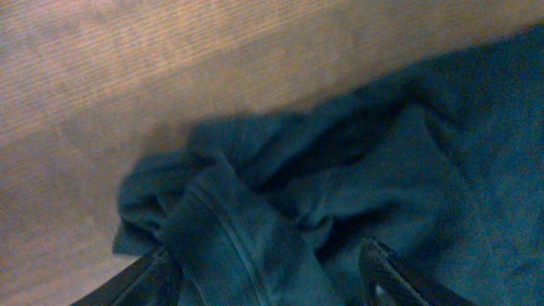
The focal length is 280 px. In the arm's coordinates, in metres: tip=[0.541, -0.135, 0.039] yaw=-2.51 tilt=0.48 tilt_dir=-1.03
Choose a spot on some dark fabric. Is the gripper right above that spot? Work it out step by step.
Dark fabric: at (405, 166)
Spot straight below the gripper: (266, 221)
Offset right in the picture: about 0.068 m
Offset up in the picture: about 0.030 m
Picture right, in the arm's axes = (cos(yaw), sin(yaw)) = (cos(-2.51), sin(-2.51)) = (-0.807, -0.590)
Picture up, in the arm's axes = (-sin(yaw), cos(yaw)) = (0.590, -0.807)
Move = offset right * picture right + offset up * picture up = 0.068 * (-0.807, -0.590) + 0.030 * (0.590, -0.807) = (-0.037, -0.064) m
New position = tip + move = (0.541, -0.135) + (-0.037, -0.064) = (0.504, -0.199) m
Length of the move = sqrt((-0.037)^2 + (-0.064)^2) = 0.074 m
Lined up (within 0.02 m)? 0.074 >= 0.02, so no
